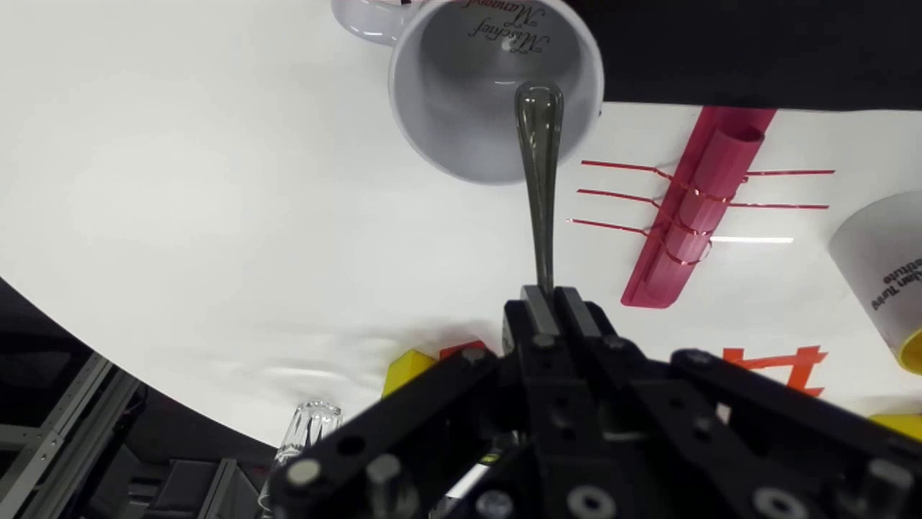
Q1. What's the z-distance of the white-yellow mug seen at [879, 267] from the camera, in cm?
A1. Estimated at 32.5cm.

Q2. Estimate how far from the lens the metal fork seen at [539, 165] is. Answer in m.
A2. Looks like 0.181m.

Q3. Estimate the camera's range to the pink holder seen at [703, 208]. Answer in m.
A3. Approximately 0.326m.

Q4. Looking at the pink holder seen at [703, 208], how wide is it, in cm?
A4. Approximately 4.0cm.

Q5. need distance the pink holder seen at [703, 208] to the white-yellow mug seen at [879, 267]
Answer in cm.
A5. It comes to 12.2cm.

